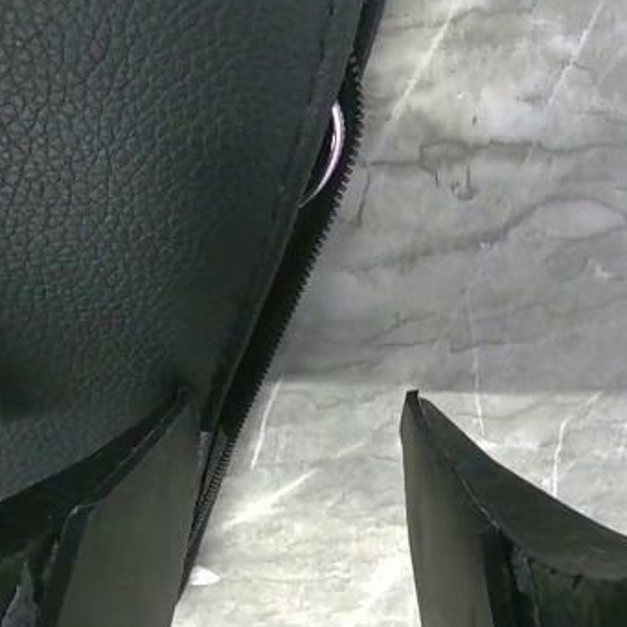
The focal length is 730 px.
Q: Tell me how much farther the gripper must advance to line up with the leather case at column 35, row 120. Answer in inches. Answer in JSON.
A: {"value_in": 0.7}
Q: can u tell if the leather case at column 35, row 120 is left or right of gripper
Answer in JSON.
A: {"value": "left"}
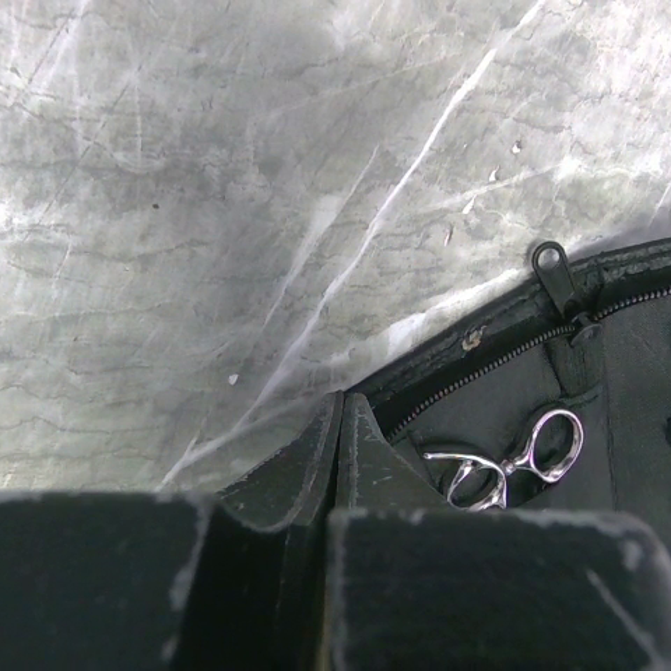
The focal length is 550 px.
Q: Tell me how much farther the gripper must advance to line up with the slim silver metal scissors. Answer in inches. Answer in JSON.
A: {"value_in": 0.4}
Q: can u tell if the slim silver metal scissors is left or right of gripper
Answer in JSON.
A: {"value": "right"}
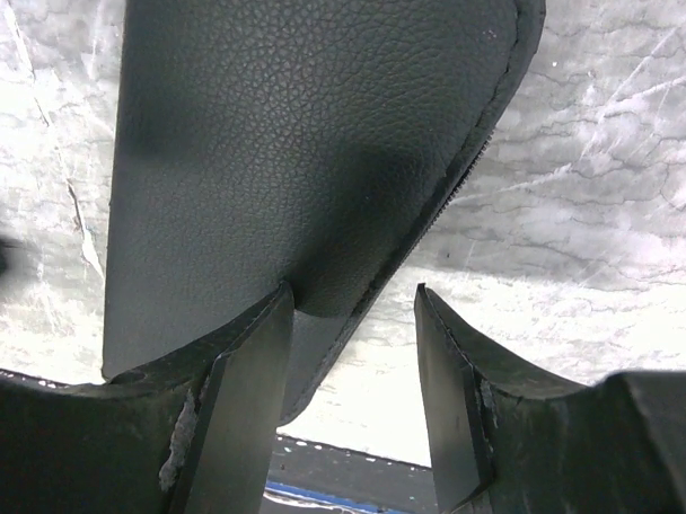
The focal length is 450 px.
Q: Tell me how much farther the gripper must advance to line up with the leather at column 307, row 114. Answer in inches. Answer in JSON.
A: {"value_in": 0.6}
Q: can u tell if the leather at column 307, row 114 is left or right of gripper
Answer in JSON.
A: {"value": "left"}
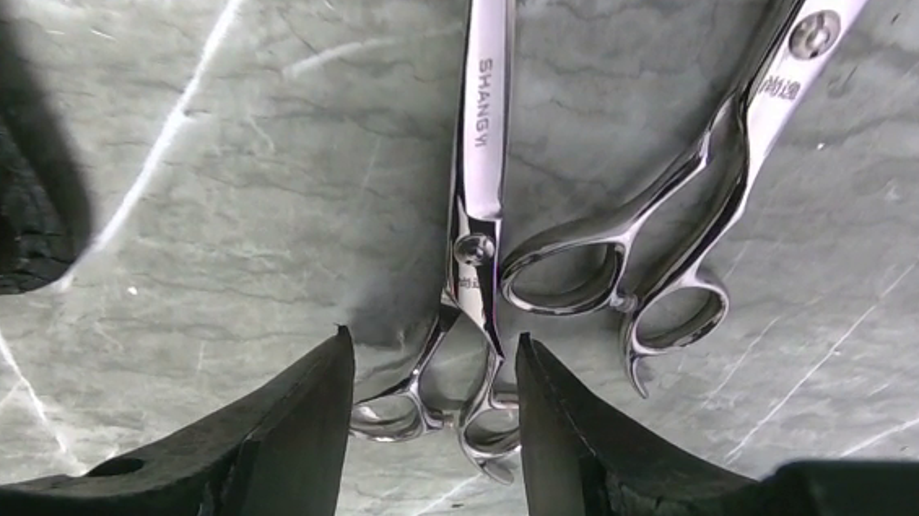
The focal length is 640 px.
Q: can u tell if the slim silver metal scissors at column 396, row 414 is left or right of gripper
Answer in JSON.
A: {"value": "left"}
